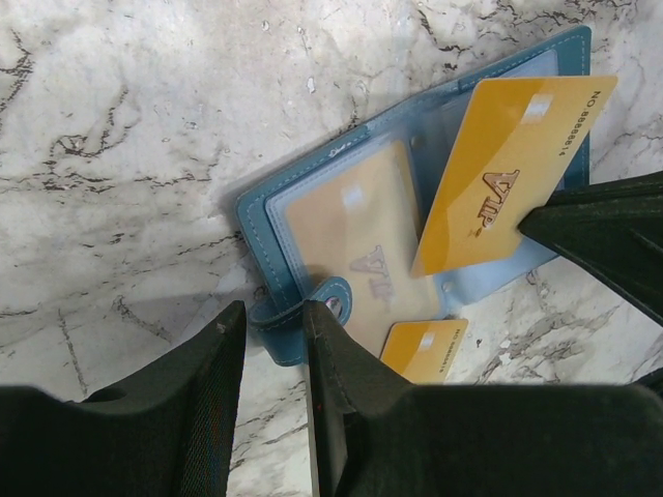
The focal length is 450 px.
How much farther pixel (x=478, y=45) is than pixel (x=153, y=348) from the camera: 3.8 centimetres.
How much farther pixel (x=652, y=94) is than pixel (x=177, y=476) from the camera: 20.5 centimetres.
How much farther pixel (x=444, y=347) is than pixel (x=268, y=119) from the camera: 7.6 centimetres.
The camera sees pixel (x=657, y=238) at a depth of 17.6 centimetres.
The distance from pixel (x=153, y=348) to pixel (x=657, y=238) is 18.7 centimetres.
